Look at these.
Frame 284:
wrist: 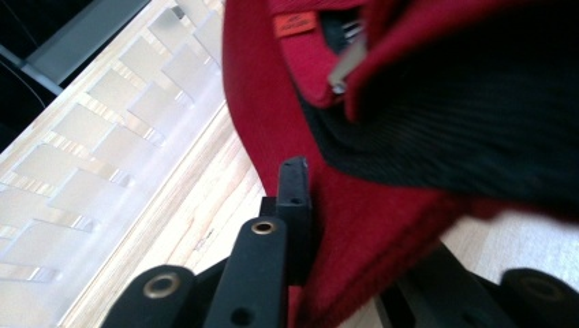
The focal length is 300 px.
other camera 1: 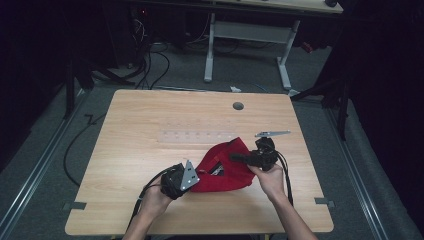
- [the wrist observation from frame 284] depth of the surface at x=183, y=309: 5 cm
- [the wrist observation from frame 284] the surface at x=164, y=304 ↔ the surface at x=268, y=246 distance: 2 cm
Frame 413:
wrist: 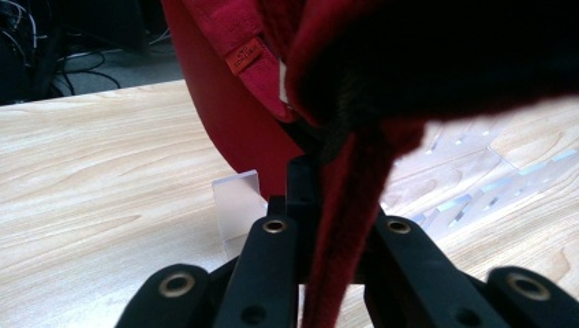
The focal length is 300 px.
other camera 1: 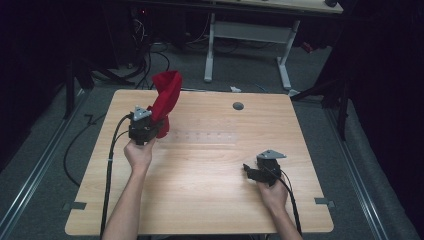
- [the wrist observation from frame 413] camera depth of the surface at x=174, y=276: 6 cm
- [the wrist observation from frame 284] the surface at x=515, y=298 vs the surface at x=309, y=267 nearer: the surface at x=515, y=298
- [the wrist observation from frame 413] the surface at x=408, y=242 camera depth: 7 cm
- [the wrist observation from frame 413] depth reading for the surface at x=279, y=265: 6 cm
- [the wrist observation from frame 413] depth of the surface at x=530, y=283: 6 cm
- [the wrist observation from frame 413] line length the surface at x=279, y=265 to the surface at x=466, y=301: 3 cm
